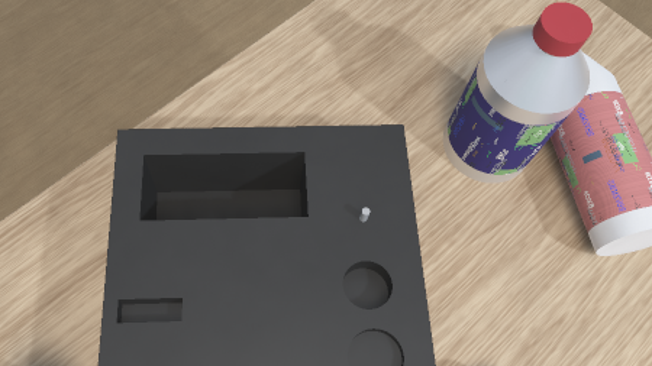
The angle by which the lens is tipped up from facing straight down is 26°.
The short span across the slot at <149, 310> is 0.014 m.
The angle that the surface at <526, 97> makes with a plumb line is 36°.
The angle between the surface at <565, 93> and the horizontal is 54°.
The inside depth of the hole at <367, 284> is 0.015 m.
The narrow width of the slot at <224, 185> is 0.046 m.
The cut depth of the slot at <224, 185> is 0.059 m.
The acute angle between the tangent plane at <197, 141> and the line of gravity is 90°.
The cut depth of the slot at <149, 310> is 0.012 m.
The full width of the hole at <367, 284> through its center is 0.030 m.
